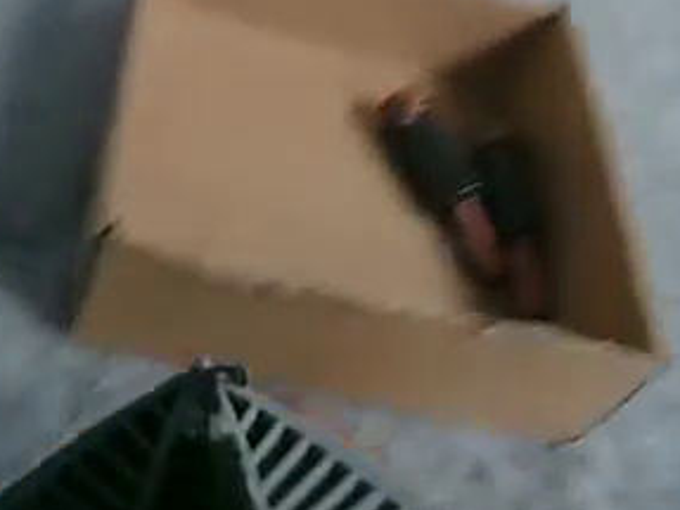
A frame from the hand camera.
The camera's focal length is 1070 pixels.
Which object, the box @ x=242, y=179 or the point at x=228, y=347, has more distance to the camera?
box @ x=242, y=179
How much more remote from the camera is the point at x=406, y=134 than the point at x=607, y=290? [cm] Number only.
4.6
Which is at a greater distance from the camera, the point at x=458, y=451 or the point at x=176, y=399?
point at x=458, y=451
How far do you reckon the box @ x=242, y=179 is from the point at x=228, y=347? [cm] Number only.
7.3
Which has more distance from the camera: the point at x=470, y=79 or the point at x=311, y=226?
point at x=470, y=79
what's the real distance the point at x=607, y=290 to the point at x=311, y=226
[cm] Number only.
8.7
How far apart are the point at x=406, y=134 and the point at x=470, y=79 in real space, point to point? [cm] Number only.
5.4
